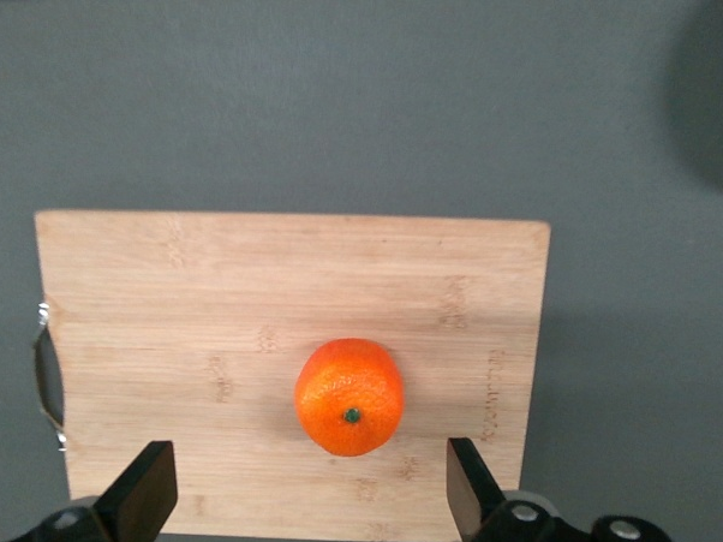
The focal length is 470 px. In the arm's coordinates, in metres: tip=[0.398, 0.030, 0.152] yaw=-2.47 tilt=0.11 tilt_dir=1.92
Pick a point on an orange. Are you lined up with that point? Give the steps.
Orange: at (347, 395)
Where the gripper would land: (331, 364)
Offset right in the image ~ 0.010 m
Offset up in the image ~ -0.015 m
Image right, in the arm's axes = (cos(yaw), sin(yaw)) = (cos(-2.47), sin(-2.47)) = (-0.783, -0.622)
Image up, in the arm's axes = (-sin(yaw), cos(yaw)) = (0.622, -0.783)
Move = offset right * image right + offset up * image up = 0.010 * (-0.783, -0.622) + (-0.015) * (0.622, -0.783) = (-0.017, 0.006) m
Target = tip + move = (0.398, 0.030) + (-0.017, 0.006) = (0.381, 0.036) m
Length of the move = sqrt((-0.017)**2 + 0.006**2) = 0.018 m
Lined up (within 0.02 m)? 0.018 < 0.02, so yes
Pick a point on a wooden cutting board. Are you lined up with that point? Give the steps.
Wooden cutting board: at (190, 317)
Where the gripper would land: (331, 364)
Offset right in the image ~ -0.097 m
Offset up in the image ~ 0.018 m
Image right, in the arm's axes = (cos(yaw), sin(yaw)) = (cos(-2.47), sin(-2.47)) = (-0.783, -0.622)
Image up, in the arm's axes = (-sin(yaw), cos(yaw)) = (0.622, -0.783)
Move = offset right * image right + offset up * image up = -0.097 * (-0.783, -0.622) + 0.018 * (0.622, -0.783) = (0.087, 0.046) m
Target = tip + move = (0.398, 0.030) + (0.087, 0.046) = (0.485, 0.076) m
Length of the move = sqrt(0.087**2 + 0.046**2) = 0.098 m
Lined up (within 0.02 m)? 0.098 >= 0.02, so no
